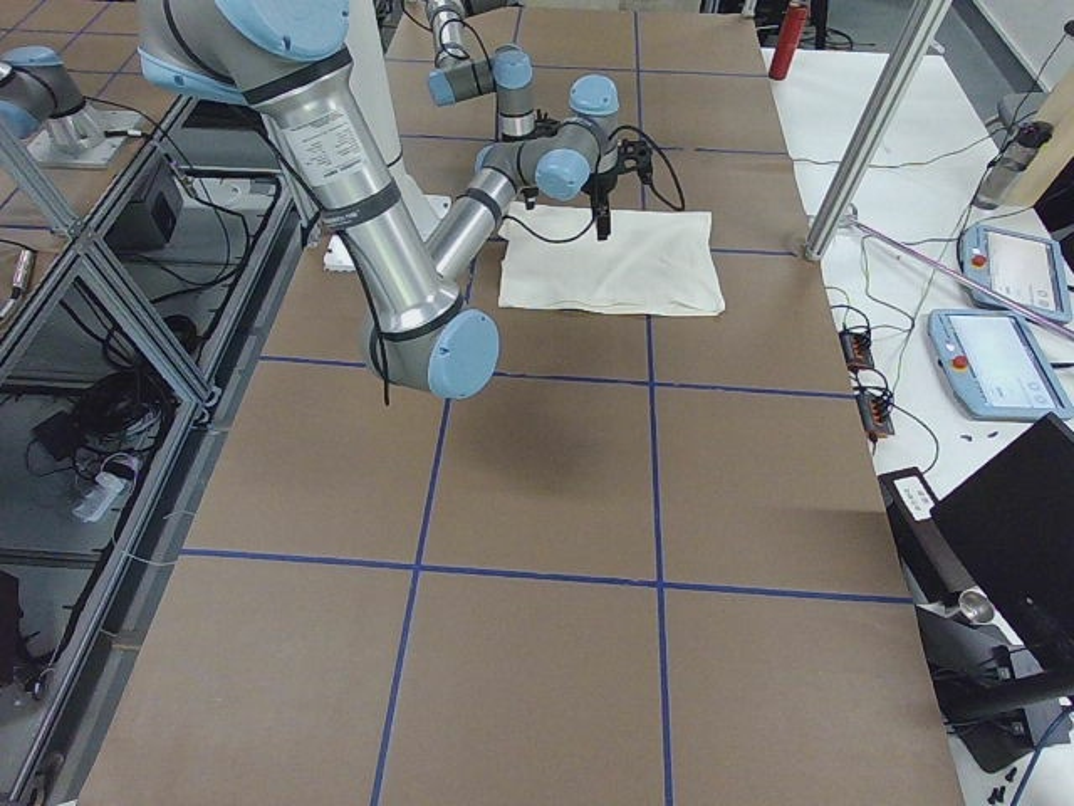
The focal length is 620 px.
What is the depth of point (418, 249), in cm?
73.4
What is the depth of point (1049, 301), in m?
1.472
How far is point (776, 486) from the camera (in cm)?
110.6
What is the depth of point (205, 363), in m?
2.153
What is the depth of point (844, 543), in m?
1.042
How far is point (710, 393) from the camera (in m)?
1.224
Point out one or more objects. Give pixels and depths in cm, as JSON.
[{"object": "red cylinder bottle", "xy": [794, 24], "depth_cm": 196.0}, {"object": "white hook reacher stick", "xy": [853, 217], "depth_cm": 165.8}, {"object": "aluminium side frame", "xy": [135, 331], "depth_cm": 177.8}, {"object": "aluminium frame post", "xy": [883, 115], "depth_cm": 113.4}]
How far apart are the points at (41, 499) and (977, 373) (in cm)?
253.3
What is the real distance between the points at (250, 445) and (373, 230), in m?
0.637
